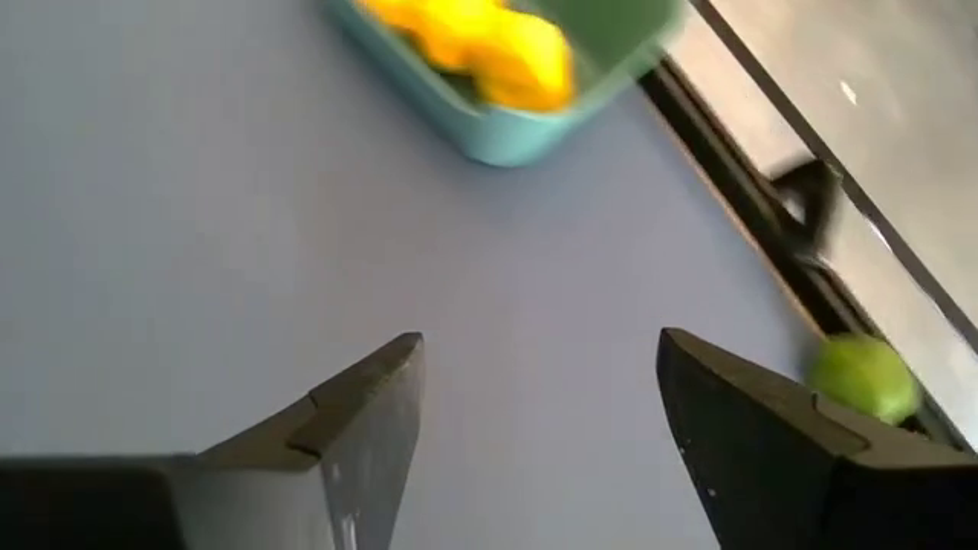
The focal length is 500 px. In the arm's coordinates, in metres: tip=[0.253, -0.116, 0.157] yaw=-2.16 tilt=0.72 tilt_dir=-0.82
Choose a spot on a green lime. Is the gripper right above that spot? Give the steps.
Green lime: pixel (861, 375)
Spot straight below the gripper: (449, 411)
Gap right in the picture ≈ 0.240 m
Gap up in the picture ≈ 0.023 m
Picture right, in the arm's axes = (cos(yaw), sin(yaw)) = (cos(-2.16), sin(-2.16)) = (-0.556, -0.831)
Picture up, in the arm's axes = (-sin(yaw), cos(yaw)) = (0.831, -0.556)
Move = gap right × picture right + gap up × picture up = 0.240 × (-0.556, -0.831) + 0.023 × (0.831, -0.556) = (-0.114, -0.212) m
Goal = tip + move = (0.253, -0.116) + (-0.114, -0.212) = (0.139, -0.328) m
Distance to move = √((-0.114)² + (-0.212)²) = 0.241 m
Lined up (within 0.02 m)? 0.241 ≥ 0.02, so no
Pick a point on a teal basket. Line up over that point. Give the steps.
Teal basket: pixel (616, 29)
Spot straight below the gripper: (449, 411)
Gap right in the picture ≈ 0.098 m
Gap up in the picture ≈ 0.242 m
Picture right, in the arm's axes = (cos(yaw), sin(yaw)) = (cos(-2.16), sin(-2.16)) = (-0.556, -0.831)
Picture up, in the arm's axes = (-sin(yaw), cos(yaw)) = (0.831, -0.556)
Move = gap right × picture right + gap up × picture up = 0.098 × (-0.556, -0.831) + 0.242 × (0.831, -0.556) = (0.147, -0.216) m
Goal = tip + move = (0.253, -0.116) + (0.147, -0.216) = (0.400, -0.332) m
Distance to move = √(0.147² + (-0.216)²) = 0.261 m
Lined up before moving (within 0.02 m)? 0.261 ≥ 0.02, so no
